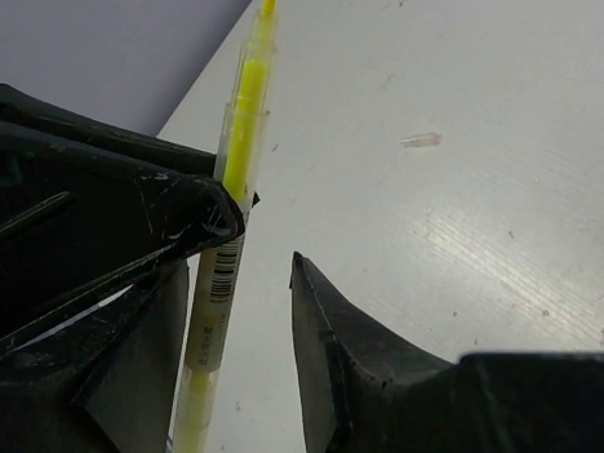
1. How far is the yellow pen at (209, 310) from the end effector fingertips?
My estimate: 0.026 meters.
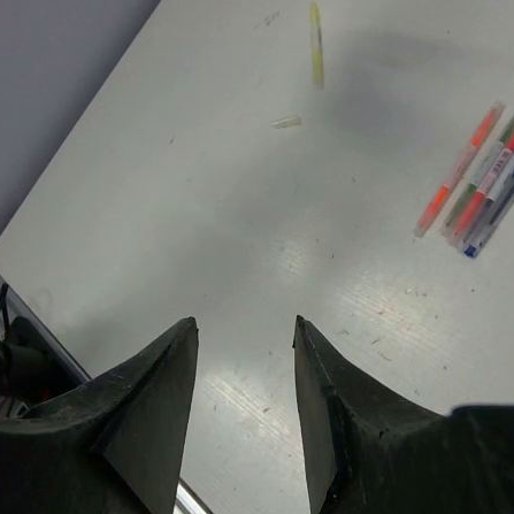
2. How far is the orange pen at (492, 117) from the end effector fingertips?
My estimate: 0.402 meters.
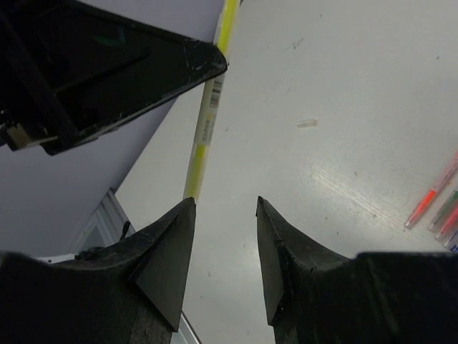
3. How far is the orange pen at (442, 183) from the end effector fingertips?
My estimate: 0.313 meters.
